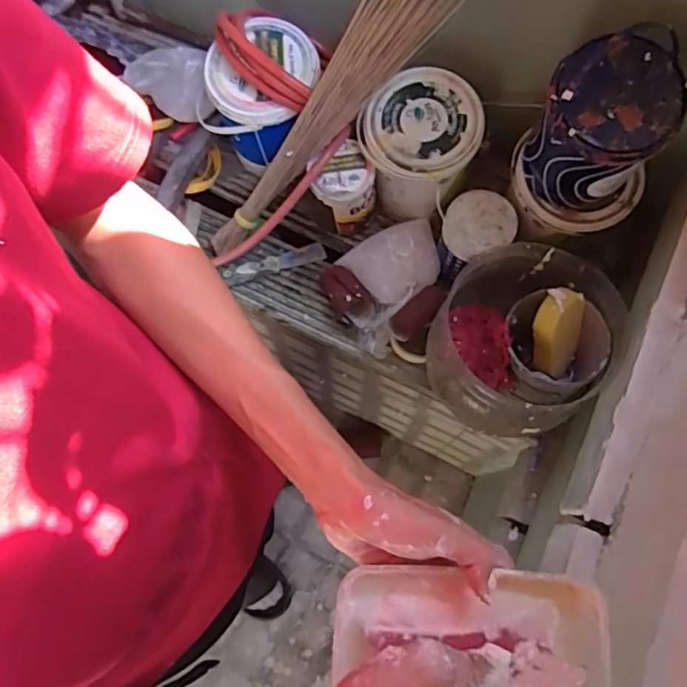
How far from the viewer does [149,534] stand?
0.361 meters

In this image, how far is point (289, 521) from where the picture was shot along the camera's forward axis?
4.553ft

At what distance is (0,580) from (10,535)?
0.019 metres

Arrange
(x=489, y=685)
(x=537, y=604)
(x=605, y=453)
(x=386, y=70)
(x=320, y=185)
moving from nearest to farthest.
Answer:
(x=489, y=685) → (x=537, y=604) → (x=605, y=453) → (x=386, y=70) → (x=320, y=185)

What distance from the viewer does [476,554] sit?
33.9 cm

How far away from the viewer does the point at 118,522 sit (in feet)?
1.090

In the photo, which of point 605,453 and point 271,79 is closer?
point 605,453

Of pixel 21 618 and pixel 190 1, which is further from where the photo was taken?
pixel 190 1

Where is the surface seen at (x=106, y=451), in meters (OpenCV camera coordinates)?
(-0.133, 0.061, 0.319)

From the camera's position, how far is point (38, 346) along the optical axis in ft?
0.774

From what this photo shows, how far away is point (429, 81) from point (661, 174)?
0.382 metres

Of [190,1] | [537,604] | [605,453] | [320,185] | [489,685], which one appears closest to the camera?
[489,685]

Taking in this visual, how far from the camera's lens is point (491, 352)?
79.1 cm

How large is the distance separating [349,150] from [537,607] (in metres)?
0.717

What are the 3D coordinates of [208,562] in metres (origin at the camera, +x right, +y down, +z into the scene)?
(-0.097, 0.158, 0.412)

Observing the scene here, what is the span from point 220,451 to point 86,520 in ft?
0.412

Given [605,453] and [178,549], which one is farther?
[605,453]

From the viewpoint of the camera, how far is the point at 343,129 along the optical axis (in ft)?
2.890

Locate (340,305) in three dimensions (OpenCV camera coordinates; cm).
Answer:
(-0.4, -6.2, 92.6)

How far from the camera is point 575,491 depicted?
67.3 centimetres

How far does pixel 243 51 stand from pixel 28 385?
0.732m

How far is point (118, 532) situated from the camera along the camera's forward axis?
13.07 inches

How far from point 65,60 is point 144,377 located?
0.546 feet
